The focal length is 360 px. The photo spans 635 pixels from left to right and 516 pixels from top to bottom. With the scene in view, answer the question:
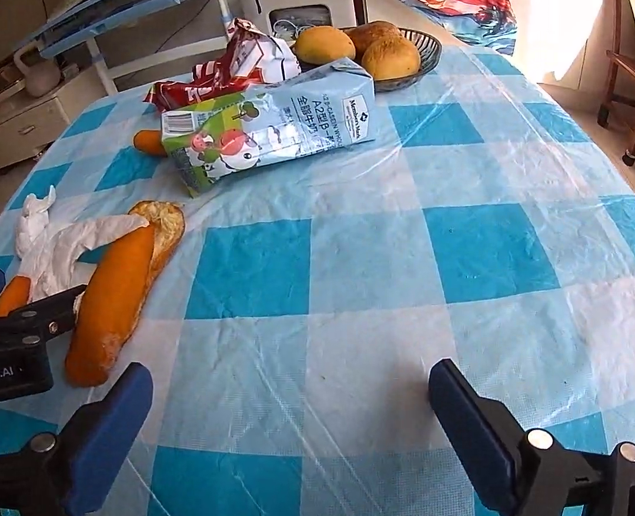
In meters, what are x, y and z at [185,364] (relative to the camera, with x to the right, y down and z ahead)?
(-0.052, 0.043, 0.133)

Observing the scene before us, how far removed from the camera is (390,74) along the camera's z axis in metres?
0.249

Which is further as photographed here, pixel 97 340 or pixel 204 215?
pixel 204 215

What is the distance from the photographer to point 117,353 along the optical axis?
13.4cm

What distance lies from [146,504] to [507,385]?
0.136m

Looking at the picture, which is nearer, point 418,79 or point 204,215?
point 204,215

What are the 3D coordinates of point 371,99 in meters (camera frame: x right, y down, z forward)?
(0.033, -0.091, 0.194)

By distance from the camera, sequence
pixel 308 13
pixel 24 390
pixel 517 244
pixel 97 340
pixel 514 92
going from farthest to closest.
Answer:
pixel 308 13
pixel 514 92
pixel 517 244
pixel 97 340
pixel 24 390

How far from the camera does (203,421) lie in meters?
0.117

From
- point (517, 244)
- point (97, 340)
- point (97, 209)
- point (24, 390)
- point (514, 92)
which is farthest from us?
point (514, 92)

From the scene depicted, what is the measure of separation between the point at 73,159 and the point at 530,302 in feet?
1.186

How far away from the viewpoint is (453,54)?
306mm

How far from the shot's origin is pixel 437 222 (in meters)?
0.166

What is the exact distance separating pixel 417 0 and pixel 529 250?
102.3 cm

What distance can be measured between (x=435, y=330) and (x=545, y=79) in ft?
4.333

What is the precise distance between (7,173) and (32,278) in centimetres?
194.7

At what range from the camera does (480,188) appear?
0.580 ft

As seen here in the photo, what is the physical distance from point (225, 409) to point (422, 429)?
0.228 ft

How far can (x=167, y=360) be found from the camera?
0.443ft

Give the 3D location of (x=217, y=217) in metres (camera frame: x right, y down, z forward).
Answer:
(-0.054, -0.022, 0.188)

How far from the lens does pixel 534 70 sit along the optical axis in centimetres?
96.2

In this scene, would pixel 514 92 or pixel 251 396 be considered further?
pixel 514 92

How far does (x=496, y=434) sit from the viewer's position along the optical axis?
0.229 feet
